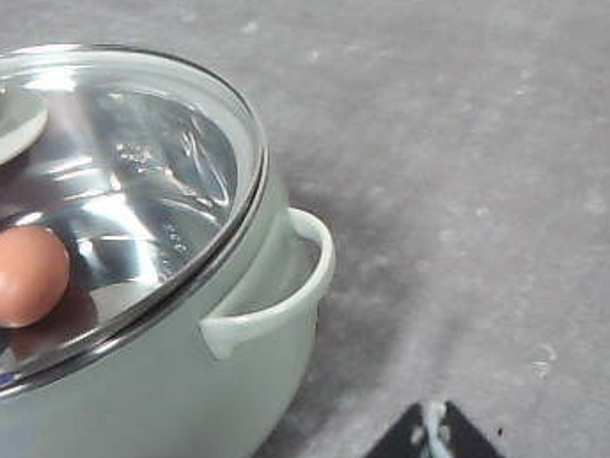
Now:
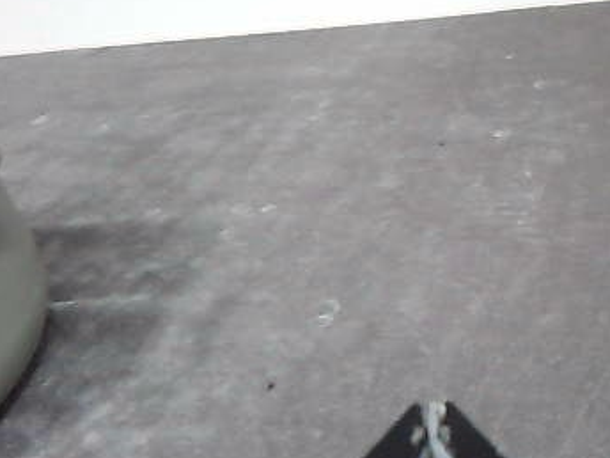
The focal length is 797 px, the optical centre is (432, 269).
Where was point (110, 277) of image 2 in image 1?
[348, 266]
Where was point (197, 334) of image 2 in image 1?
[432, 356]
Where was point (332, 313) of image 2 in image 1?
[548, 361]
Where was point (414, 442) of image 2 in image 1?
on the gripper
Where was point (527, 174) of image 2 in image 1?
out of view
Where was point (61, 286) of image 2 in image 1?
hidden
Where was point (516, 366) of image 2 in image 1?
out of view
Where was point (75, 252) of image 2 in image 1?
hidden
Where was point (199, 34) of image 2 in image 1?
out of view
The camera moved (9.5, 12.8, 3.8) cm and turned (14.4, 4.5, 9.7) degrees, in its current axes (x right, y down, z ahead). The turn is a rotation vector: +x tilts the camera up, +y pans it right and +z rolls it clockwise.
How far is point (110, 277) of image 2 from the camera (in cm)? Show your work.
Match in image 1: (348, 266)
Lens distortion: small
Without the rotation = (348, 266) rotated by (-14.4, -4.5, -9.7) degrees = (298, 491)
Parallax in y = 491 - 277 = 214 px
Pixels from centre = 491 - 269 = 222 px
Depth = (focal length · move down - pixels from centre · move ahead) / parallax = (797 · 12.8 - 222 · 3.8) / 214 = (10201.6 - 843.6) / 214 = 9358 / 214 = 43.7 cm
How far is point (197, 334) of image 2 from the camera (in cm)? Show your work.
Match in image 1: (432, 356)
Lens distortion: small
Without the rotation = (432, 356) rotated by (-14.4, -4.5, -9.7) degrees = (401, 573)
Parallax in y = 573 - 334 = 239 px
Pixels from centre = 573 - 269 = 304 px
Depth = (focal length · move down - pixels from centre · move ahead) / parallax = (797 · 12.8 - 304 · 3.8) / 239 = (10201.6 - 1155.2) / 239 = 9046.4 / 239 = 37.9 cm
